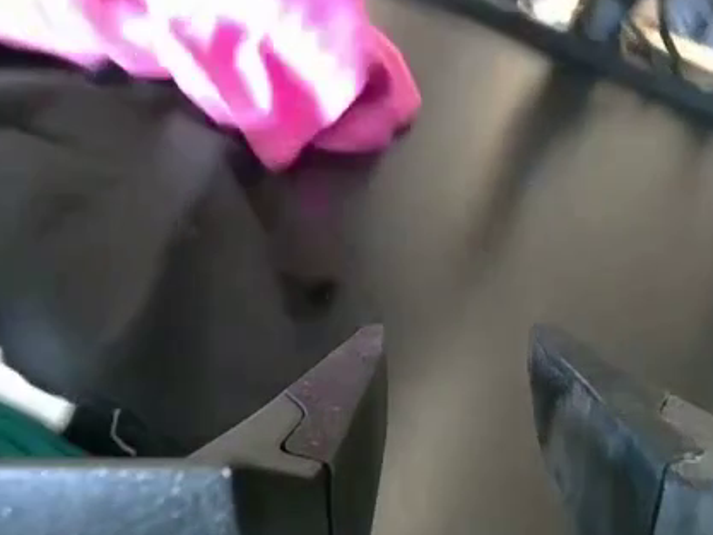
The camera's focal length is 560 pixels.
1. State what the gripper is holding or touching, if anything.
The gripper is open and isn't holding anything.
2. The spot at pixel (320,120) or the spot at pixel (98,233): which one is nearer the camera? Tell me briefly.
Closer: the spot at pixel (98,233)
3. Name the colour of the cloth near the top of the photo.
Bright pink
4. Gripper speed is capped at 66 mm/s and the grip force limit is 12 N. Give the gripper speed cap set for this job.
66 mm/s
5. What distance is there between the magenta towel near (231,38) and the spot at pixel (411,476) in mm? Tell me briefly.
Somewhere around 254 millimeters.
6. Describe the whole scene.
A blurry view looks past two dark, pointed gripper jaws toward a plain brownish-grey surface. Bright pink cloth lies at the upper left above a large dark grey area, with something green and white at the lower left edge. A dark bar crosses the upper right corner.
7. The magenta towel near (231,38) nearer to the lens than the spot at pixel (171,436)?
no
